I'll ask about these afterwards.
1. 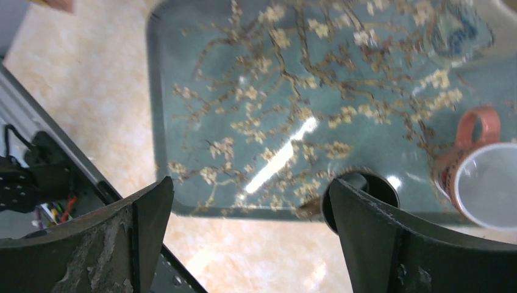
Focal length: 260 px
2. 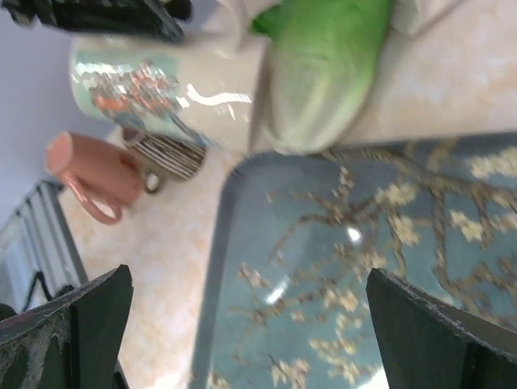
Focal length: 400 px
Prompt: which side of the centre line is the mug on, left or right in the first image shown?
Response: right

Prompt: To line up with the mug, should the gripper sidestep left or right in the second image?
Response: left

